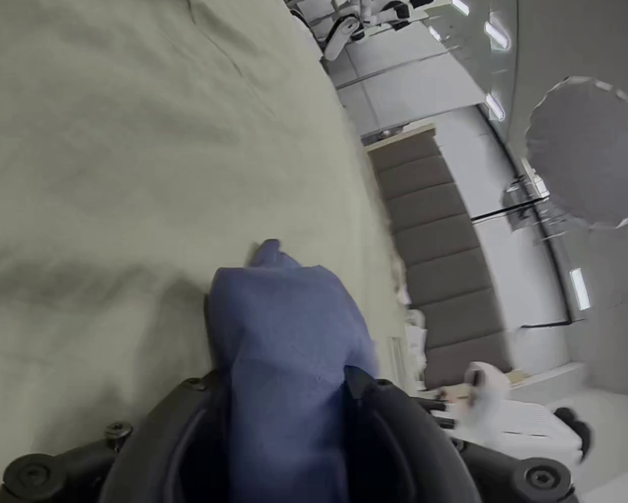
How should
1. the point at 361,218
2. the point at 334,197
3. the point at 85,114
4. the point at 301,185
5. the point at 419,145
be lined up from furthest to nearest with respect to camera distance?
the point at 419,145, the point at 361,218, the point at 334,197, the point at 301,185, the point at 85,114

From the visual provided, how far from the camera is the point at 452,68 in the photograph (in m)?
2.65

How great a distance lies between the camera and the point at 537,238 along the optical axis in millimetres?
5264

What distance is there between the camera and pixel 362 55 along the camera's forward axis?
332.9 cm

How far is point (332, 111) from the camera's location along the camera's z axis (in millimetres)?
652

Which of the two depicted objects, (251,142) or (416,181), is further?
(416,181)

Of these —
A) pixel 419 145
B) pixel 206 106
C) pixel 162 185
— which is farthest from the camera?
pixel 419 145

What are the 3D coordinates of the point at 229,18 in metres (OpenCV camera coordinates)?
(-0.077, -0.227, 0.207)

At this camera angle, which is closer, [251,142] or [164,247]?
[164,247]

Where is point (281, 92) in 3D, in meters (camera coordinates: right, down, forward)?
(-0.034, -0.180, 0.289)

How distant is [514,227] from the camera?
5603 millimetres

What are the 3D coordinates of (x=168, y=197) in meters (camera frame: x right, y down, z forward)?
(-0.059, -0.022, 0.105)

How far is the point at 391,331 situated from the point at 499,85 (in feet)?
32.37

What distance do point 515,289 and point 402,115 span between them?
4805 millimetres

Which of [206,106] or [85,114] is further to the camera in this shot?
[206,106]

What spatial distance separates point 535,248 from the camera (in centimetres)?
522.7

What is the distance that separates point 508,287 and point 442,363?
5.79 meters

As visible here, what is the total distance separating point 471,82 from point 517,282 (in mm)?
4597

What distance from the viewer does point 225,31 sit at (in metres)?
0.19

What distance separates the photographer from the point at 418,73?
9.281 ft

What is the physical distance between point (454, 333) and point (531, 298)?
19.333ft

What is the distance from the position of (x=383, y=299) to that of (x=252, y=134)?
0.45m

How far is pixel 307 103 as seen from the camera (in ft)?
1.30
